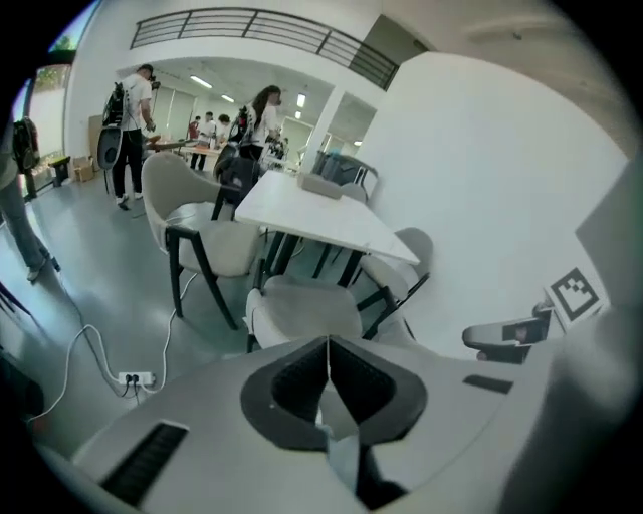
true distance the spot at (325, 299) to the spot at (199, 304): 772 mm.
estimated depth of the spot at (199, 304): 752 mm.
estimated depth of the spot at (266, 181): 617 mm.
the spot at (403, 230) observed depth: 1168 mm.
